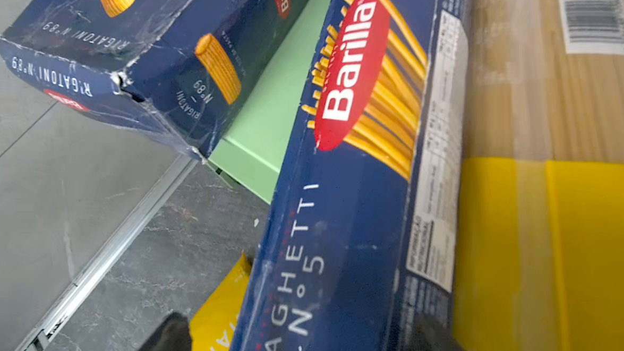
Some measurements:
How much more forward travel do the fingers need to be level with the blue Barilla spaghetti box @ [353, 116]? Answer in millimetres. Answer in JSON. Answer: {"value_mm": 63}
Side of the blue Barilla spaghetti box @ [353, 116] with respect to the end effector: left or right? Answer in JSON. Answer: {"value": "right"}
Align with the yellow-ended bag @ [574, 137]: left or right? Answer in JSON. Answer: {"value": "right"}
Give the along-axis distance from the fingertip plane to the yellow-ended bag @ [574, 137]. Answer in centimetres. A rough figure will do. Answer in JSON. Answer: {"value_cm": 5}
